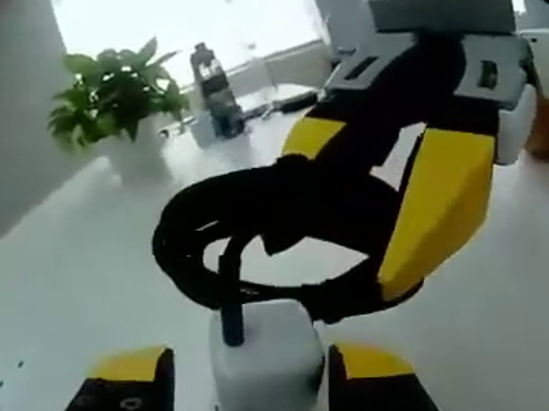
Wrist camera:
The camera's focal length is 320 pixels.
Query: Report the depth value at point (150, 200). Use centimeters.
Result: Approximately 54.7 centimeters.
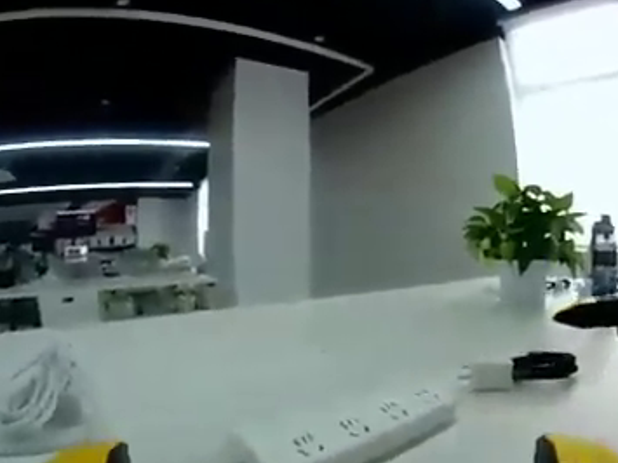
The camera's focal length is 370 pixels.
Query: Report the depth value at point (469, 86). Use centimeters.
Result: Approximately 255.4 centimeters.
